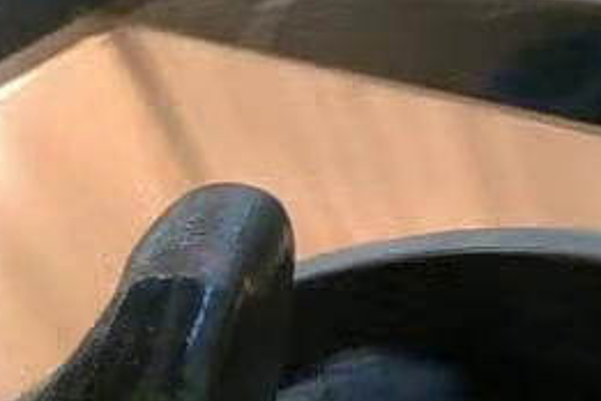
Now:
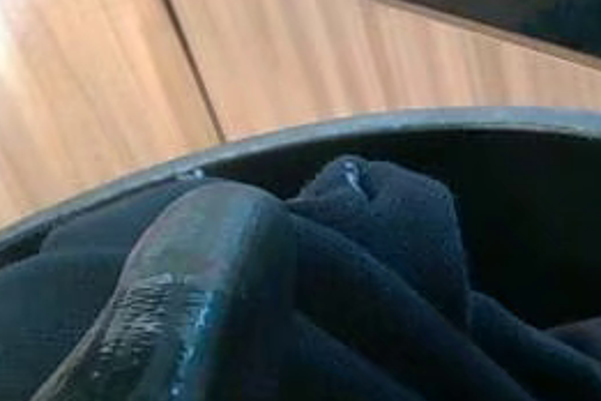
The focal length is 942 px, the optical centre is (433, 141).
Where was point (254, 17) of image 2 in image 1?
[242, 101]
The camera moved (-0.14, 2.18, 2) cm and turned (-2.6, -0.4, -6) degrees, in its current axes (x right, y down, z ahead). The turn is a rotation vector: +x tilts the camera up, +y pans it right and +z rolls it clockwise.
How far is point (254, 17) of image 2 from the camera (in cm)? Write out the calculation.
In image 1: (242, 101)
Lens distortion: small
Corrected for the turn = (242, 101) rotated by (2.6, 0.4, 6) degrees = (256, 39)
Parallax in y = 39 - 17 = 22 px
Pixels from centre = 39 - 141 = -102 px
Depth = (focal length · move down - pixels from centre · move ahead) / parallax = (942 · 2.18 - (-102) · 2) / 22 = (2053.56 - (-204)) / 22 = 2257.56 / 22 = 102.6 cm
